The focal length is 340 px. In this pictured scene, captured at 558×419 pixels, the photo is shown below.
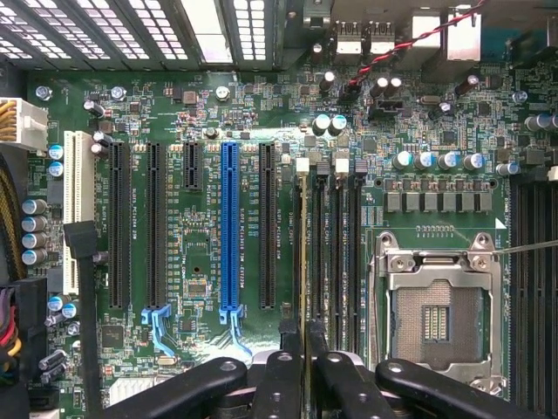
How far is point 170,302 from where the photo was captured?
0.193 m

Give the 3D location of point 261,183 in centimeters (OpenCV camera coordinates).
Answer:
(-0.9, -1.7, 19.0)

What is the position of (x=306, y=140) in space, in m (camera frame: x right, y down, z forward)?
(0.016, -0.041, 0.194)

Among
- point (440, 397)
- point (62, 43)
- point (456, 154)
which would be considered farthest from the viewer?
point (456, 154)

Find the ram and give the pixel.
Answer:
(302, 263)

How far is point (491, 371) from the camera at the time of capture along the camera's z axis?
19.2 centimetres

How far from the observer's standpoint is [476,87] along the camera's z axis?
19.7 centimetres

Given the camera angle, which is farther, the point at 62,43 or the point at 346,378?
the point at 62,43

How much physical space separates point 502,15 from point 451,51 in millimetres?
35

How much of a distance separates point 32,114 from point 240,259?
0.134 m

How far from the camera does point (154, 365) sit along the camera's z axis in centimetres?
19.2

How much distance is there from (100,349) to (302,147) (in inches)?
6.35

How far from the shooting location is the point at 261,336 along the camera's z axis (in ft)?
0.633

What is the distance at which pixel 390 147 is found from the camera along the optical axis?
0.640 ft

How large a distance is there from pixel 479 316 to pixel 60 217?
0.244 meters

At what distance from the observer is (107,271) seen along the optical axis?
0.632 ft

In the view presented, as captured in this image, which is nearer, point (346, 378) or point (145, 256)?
point (346, 378)

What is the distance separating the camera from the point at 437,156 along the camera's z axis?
19.5cm
